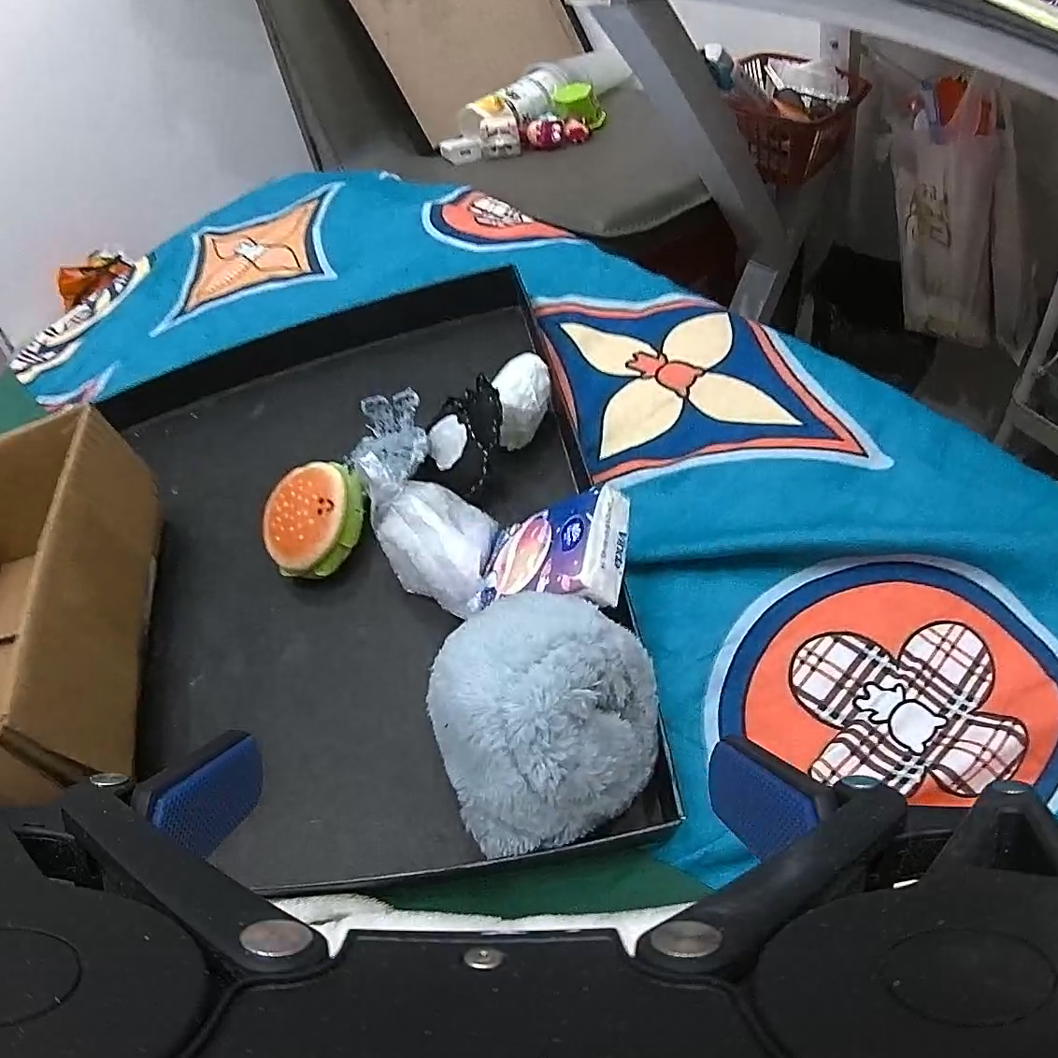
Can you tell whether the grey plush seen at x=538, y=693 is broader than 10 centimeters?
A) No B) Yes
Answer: A
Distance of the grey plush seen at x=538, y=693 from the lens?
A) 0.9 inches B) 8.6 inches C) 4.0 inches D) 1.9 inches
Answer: B
